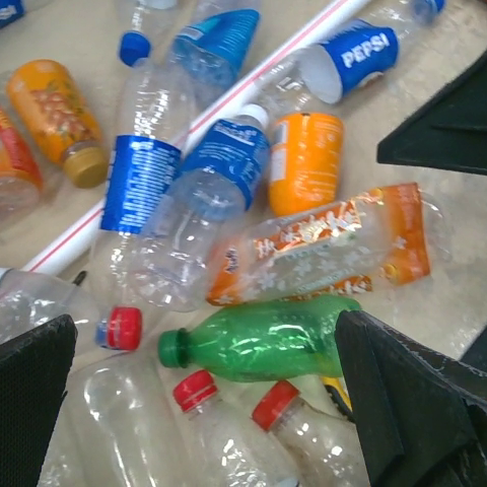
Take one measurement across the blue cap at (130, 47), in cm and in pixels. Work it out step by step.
Physical size ≈ 3.2 cm
Edge pixels: (119, 55), (146, 38)
Apparent size = √((146 - 119)² + (55 - 38)²) = 32 px
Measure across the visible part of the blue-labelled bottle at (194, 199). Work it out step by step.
Physical size ≈ 6.1 cm
Edge pixels: (170, 188), (239, 221)
Apparent size = √((239 - 170)² + (221 - 188)²) = 76 px
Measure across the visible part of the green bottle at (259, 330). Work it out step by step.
Physical size ≈ 5.9 cm
Edge pixels: (258, 302), (262, 381)
Apparent size = √((262 - 258)² + (381 - 302)²) = 79 px
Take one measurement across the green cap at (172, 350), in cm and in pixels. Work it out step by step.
Physical size ≈ 2.9 cm
Edge pixels: (172, 331), (173, 368)
Apparent size = √((173 - 172)² + (368 - 331)²) = 37 px
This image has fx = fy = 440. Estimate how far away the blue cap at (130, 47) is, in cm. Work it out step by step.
Depth = focal length × physical size / apparent size = 440 × 3.2 / 32 = 44.0 cm
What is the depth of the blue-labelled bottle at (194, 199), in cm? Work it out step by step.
Depth = focal length × physical size / apparent size = 440 × 6.1 / 76 = 35.3 cm
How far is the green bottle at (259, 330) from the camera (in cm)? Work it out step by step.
Depth = focal length × physical size / apparent size = 440 × 5.9 / 79 = 32.9 cm
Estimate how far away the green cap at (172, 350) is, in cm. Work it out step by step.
Depth = focal length × physical size / apparent size = 440 × 2.9 / 37 = 34.5 cm
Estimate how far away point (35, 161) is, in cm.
40.0
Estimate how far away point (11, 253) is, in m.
0.404
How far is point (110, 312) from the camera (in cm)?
33.4
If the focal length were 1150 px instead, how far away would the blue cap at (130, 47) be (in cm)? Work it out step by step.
Depth = focal length × physical size / apparent size = 1150 × 3.2 / 32 = 115.0 cm
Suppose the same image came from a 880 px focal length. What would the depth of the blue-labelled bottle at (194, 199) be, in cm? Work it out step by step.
Depth = focal length × physical size / apparent size = 880 × 6.1 / 76 = 70.6 cm
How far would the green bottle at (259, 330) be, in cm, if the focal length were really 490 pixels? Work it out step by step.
Depth = focal length × physical size / apparent size = 490 × 5.9 / 79 = 36.6 cm
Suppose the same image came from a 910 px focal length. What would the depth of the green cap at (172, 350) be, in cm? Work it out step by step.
Depth = focal length × physical size / apparent size = 910 × 2.9 / 37 = 71.3 cm
